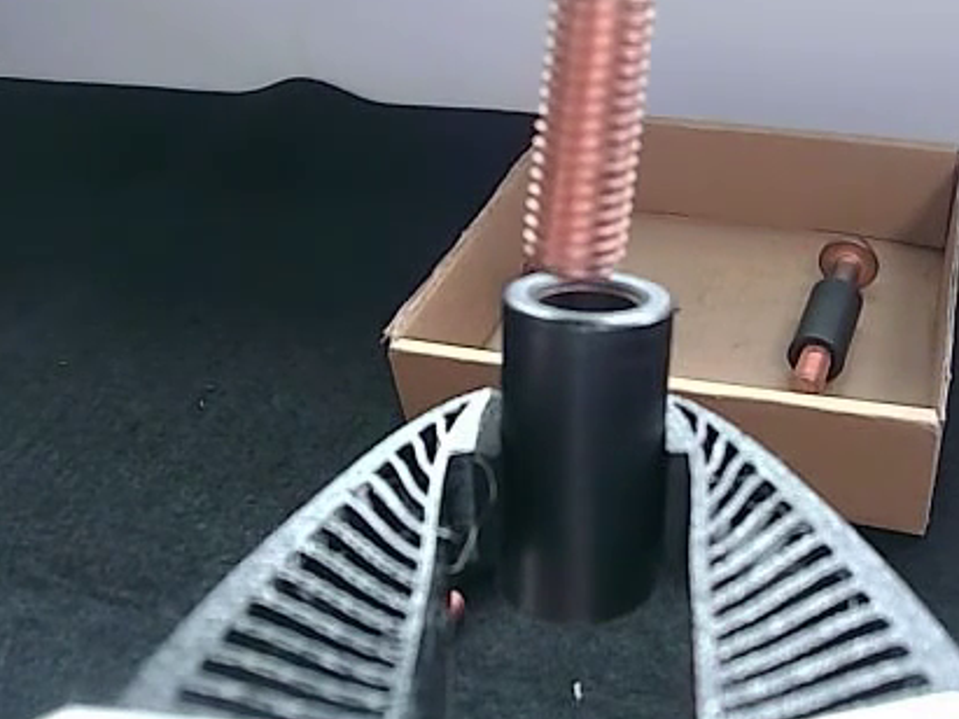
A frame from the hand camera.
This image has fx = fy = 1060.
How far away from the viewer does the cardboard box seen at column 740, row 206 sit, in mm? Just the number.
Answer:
422
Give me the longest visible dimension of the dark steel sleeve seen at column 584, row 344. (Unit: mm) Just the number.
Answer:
37
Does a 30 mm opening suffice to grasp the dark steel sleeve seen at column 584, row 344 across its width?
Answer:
yes
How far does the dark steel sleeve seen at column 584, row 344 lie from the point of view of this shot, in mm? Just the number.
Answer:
109
